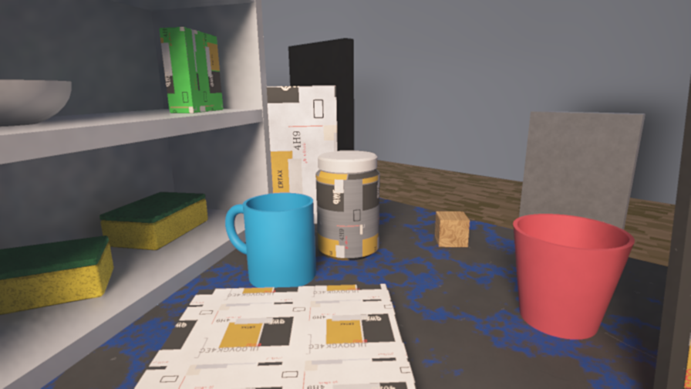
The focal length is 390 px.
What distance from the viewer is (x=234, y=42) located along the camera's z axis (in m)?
0.491

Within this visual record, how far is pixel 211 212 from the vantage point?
548 mm

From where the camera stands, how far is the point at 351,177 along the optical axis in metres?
0.396

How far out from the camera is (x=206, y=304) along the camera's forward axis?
30.1 centimetres

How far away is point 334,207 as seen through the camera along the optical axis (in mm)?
405

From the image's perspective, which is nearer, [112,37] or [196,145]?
[112,37]

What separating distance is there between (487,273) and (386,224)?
0.173 m

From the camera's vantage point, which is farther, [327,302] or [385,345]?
[327,302]

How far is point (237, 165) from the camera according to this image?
1.756 feet

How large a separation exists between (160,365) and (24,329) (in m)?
0.129

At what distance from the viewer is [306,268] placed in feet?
1.215

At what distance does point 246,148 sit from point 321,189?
168 mm

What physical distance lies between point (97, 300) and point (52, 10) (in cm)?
29.6

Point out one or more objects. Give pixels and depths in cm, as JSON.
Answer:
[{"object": "mug", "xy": [276, 238], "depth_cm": 34.9}, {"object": "jar", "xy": [348, 204], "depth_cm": 40.2}, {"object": "sponge", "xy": [154, 220], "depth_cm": 41.0}, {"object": "box", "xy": [300, 135], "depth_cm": 50.9}]

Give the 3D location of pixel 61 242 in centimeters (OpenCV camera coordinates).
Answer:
(-25.7, 4.4, 34.9)

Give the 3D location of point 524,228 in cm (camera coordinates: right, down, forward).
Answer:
(15.0, 2.9, 32.3)

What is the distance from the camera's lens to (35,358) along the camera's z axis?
24.9 centimetres
